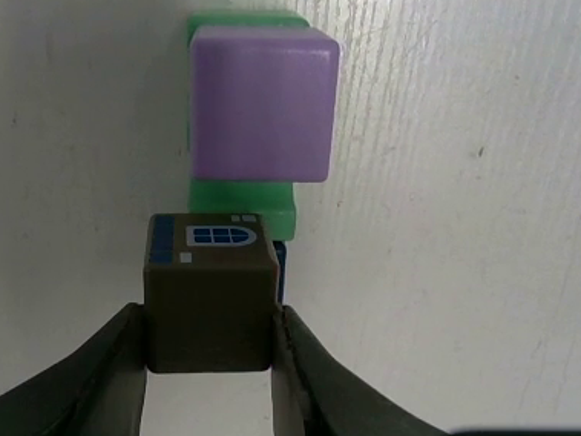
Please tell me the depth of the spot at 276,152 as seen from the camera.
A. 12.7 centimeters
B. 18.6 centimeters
A
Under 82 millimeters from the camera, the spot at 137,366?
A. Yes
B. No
B
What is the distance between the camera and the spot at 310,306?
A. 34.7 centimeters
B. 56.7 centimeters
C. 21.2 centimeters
C
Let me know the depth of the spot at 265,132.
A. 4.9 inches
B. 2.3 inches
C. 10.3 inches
A
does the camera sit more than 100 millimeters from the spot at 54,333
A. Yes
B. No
A
